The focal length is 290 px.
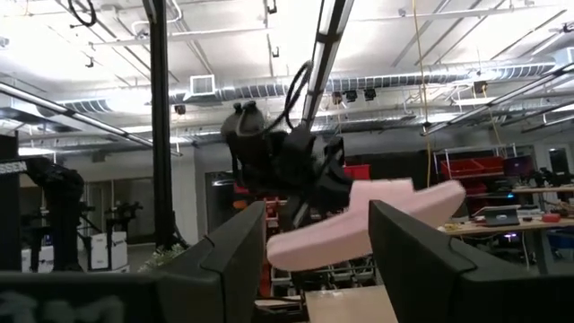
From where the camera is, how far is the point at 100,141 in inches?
186.29

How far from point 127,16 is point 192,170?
287.6cm

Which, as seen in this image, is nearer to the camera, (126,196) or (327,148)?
(327,148)

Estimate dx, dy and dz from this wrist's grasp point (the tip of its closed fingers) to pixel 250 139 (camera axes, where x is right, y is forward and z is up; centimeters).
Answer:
(-6.2, 29.1, 5.0)

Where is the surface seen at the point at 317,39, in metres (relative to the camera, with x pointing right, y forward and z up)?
(0.248, 2.353, 1.008)

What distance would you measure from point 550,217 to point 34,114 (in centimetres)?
567.9

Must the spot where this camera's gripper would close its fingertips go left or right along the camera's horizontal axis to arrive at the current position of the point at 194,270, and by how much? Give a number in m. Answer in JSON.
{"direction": "left", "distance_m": 0.029}

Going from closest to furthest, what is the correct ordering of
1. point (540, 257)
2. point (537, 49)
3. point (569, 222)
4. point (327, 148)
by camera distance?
point (327, 148), point (569, 222), point (540, 257), point (537, 49)

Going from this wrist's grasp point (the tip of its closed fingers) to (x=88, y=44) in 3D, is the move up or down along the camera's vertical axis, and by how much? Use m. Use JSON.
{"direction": "up", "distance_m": 1.219}

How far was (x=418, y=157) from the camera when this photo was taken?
515.8cm

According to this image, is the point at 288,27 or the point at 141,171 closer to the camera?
the point at 288,27

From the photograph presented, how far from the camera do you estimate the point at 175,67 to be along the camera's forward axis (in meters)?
3.526

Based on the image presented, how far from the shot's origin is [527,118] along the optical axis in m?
5.367

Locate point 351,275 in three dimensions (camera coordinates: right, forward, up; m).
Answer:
(0.488, 2.206, -0.875)

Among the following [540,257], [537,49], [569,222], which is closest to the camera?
[569,222]

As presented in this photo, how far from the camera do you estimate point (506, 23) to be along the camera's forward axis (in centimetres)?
390.4

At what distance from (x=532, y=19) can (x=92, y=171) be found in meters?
7.098

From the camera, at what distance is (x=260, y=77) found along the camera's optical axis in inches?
149.72

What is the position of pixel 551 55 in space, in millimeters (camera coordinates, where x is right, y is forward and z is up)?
(4220, 4564, 1710)

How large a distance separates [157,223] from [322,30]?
1.991 m

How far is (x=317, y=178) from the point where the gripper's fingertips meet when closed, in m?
0.294

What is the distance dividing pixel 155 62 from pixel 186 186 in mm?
4597

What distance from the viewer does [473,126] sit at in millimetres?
5402

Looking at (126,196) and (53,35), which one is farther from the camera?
(126,196)

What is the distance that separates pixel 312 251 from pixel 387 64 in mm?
4523

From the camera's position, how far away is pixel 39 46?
9.581ft

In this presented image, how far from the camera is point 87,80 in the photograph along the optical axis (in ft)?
11.744
